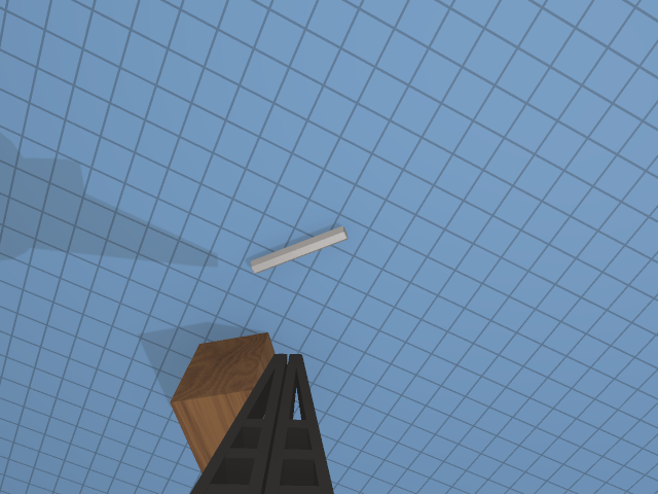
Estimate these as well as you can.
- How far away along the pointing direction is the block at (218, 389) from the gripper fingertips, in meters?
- 0.02m
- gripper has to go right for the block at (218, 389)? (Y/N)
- N
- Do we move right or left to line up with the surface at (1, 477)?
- left
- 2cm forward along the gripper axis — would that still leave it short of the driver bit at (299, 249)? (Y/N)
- Y
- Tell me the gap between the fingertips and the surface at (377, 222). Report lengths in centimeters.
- 6cm
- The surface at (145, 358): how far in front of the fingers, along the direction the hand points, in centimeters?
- 5cm
